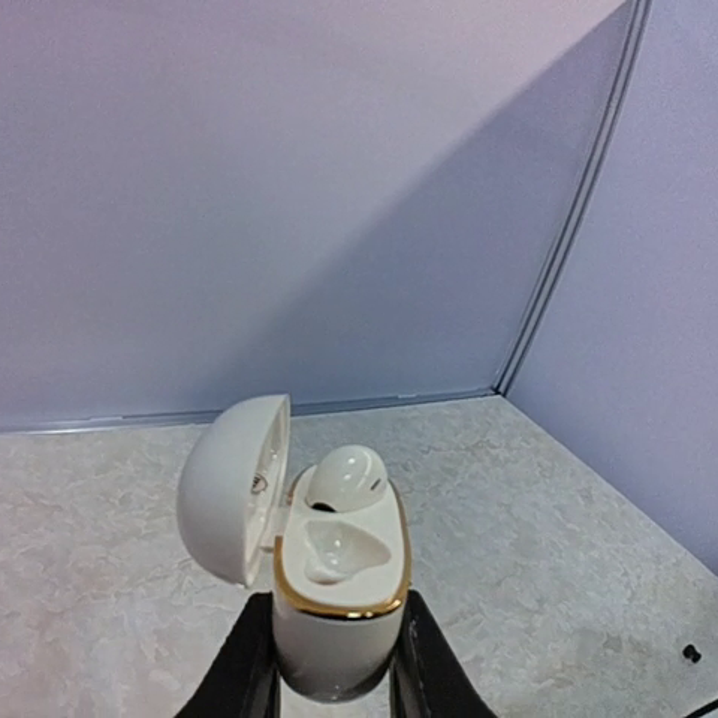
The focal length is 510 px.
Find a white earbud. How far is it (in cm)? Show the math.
Location: (347, 482)
Opposite edges: (311, 479), (386, 479)
Apparent size = 386 - 311 = 75 px
True size ≈ 1.4 cm
Depth = focal length * true size / apparent size = 510 * 1.4 / 75 = 9.5 cm
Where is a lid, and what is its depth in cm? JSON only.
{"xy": [232, 477], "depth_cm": 8.1}
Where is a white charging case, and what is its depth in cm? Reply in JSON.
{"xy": [341, 564], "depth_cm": 7.6}
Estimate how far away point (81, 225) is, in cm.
49.0
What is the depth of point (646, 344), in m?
0.811
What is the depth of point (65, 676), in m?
0.304
